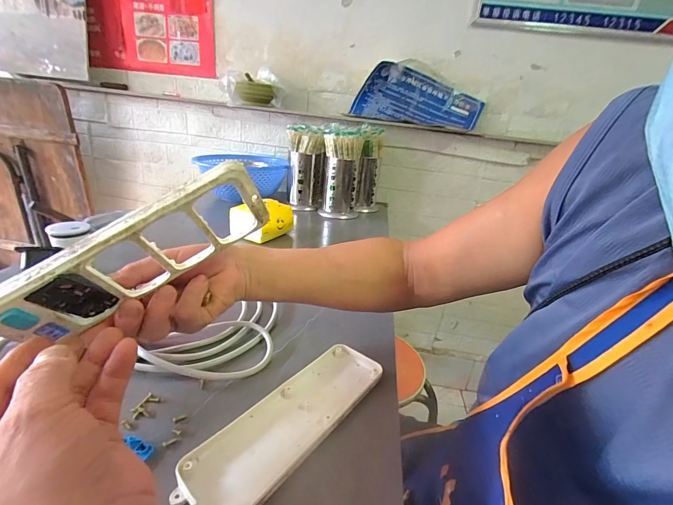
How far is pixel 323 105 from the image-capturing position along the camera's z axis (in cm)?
115.5

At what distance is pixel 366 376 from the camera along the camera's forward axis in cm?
36.3

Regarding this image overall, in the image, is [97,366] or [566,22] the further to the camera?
[566,22]

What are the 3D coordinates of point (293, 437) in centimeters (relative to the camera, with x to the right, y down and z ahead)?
(-3.8, 16.1, 28.7)

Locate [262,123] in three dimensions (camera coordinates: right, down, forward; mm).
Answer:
(-250, -440, 1119)

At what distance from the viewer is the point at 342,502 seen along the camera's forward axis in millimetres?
244

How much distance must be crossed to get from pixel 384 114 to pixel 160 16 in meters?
0.81

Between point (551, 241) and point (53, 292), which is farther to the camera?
point (551, 241)

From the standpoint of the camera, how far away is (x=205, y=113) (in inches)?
43.31

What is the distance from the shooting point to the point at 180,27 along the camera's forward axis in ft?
3.67

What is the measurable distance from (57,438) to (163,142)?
1.20 meters

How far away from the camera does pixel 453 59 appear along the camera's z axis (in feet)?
3.58

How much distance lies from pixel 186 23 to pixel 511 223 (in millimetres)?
1288

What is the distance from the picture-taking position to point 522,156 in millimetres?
1041

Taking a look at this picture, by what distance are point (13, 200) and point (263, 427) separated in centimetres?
141.3

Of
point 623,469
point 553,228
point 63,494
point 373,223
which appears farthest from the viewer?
point 373,223

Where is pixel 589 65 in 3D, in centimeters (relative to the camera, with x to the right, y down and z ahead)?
(78.6, -58.2, 102.4)

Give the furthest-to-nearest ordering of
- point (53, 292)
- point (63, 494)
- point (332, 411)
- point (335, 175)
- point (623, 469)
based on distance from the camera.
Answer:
1. point (335, 175)
2. point (332, 411)
3. point (53, 292)
4. point (623, 469)
5. point (63, 494)

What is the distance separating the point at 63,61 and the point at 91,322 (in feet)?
4.59

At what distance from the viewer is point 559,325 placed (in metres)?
0.25

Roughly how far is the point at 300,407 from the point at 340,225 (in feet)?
2.08

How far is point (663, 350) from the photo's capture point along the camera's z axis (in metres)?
0.18

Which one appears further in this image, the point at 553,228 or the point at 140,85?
the point at 140,85
